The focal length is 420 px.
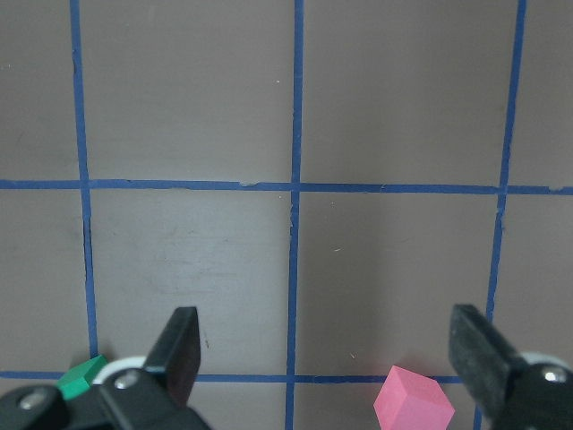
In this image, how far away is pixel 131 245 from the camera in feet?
1.60

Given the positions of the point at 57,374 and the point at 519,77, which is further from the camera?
the point at 57,374

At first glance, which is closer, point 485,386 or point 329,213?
point 485,386

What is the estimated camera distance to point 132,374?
3.99 inches

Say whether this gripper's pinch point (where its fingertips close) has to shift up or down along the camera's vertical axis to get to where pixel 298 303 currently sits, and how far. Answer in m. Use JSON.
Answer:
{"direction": "down", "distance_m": 0.069}

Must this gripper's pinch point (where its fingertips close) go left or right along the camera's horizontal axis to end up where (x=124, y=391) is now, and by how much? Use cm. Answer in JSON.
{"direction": "left", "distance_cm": 5.0}

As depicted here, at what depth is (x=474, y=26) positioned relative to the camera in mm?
454

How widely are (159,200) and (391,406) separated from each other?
1.165 ft

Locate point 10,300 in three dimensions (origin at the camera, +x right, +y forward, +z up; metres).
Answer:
(-0.337, 0.496, -0.103)

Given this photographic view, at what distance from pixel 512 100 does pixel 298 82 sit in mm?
240

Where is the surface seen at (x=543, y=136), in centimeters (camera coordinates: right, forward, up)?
(28.4, 47.4, 8.8)

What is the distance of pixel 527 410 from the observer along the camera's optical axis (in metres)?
0.08

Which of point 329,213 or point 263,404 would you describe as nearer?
point 329,213

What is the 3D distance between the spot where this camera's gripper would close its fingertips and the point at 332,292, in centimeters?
34.8

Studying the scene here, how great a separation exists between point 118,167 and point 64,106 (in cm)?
8.7

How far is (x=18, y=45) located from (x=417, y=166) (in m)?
0.46

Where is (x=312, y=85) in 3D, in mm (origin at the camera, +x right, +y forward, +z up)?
(21, 461, 141)

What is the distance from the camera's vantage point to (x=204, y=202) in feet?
1.58

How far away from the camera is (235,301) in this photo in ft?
1.65

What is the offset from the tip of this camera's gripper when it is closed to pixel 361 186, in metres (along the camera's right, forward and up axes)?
(0.066, 0.321, 0.070)

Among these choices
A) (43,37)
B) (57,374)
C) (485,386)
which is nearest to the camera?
(485,386)

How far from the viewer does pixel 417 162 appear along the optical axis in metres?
0.48

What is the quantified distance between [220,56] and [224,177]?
131 millimetres

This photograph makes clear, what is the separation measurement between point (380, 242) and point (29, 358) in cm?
44.9

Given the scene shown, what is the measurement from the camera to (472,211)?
19.18 inches

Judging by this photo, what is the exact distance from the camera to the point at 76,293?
0.50 meters

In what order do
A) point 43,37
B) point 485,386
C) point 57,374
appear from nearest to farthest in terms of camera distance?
point 485,386
point 43,37
point 57,374
